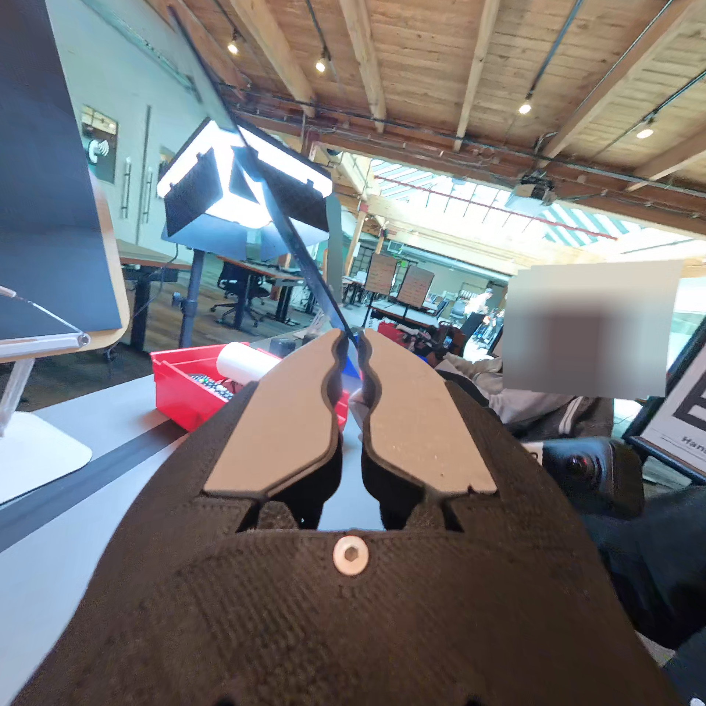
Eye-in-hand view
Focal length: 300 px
From the lens, the spot at (x=622, y=475) is about 0.17 metres away.
Relative to the camera, the spot at (x=628, y=222) sits at a depth of 4.27 metres.
From where the picture was taken, the spot at (x=325, y=17) is about 3.18 metres away.
Measured from the camera, the spot at (x=135, y=155) is 4.38 metres away.
For the spot at (x=133, y=386) versus the spot at (x=47, y=571), the deeper object is the spot at (x=133, y=386).
Measured from the camera, the spot at (x=306, y=502) is 0.07 metres away.
The actual distance between the spot at (x=628, y=222) and the spot at (x=325, y=17) is close to 4.73 metres.
